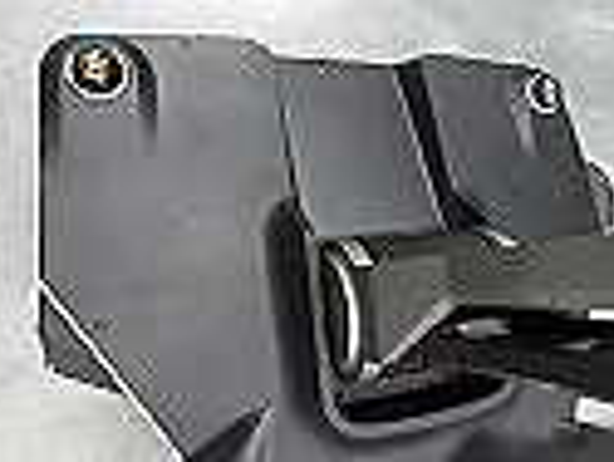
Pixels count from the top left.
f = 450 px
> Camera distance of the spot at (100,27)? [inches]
Approximately 28.5 inches.
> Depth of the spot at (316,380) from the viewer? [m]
Approximately 0.392 meters.
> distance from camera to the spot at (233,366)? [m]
Approximately 0.392 meters.
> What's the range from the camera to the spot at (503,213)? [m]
Approximately 0.522 meters.
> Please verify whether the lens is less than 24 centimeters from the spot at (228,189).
No.
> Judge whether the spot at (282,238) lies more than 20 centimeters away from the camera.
Yes.
